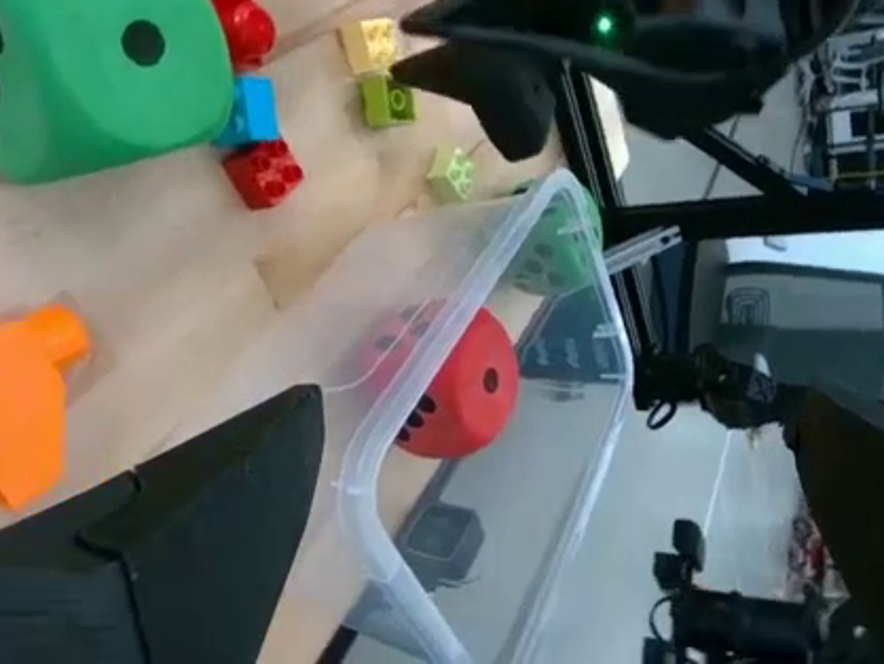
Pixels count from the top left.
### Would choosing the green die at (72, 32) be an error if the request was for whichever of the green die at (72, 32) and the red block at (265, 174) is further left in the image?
no

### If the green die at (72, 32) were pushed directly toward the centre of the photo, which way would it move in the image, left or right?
right

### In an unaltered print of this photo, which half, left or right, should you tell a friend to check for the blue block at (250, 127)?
left

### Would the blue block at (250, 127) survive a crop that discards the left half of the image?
no

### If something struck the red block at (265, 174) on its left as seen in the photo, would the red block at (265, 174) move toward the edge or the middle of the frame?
the middle

